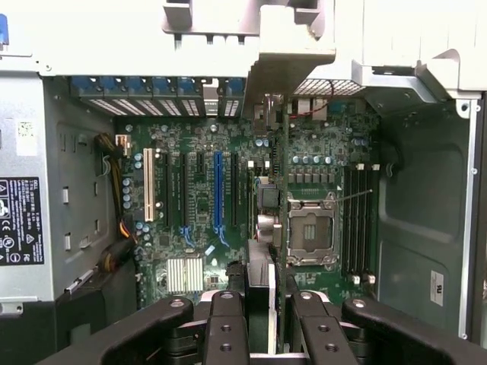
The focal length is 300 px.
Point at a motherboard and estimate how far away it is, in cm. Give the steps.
Location: (198, 175)
Opposite edges: (133, 217), (376, 199)
Size in pixels = √((376 − 133)² + (217 − 199)²) = 244 px
Real size ≈ 30.4 cm
Distance from the camera = focal length × real size / size in pixels = 300 × 30.4 / 244 = 37.4 cm
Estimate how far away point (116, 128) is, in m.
0.35
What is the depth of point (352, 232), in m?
0.38
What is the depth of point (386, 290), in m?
0.37
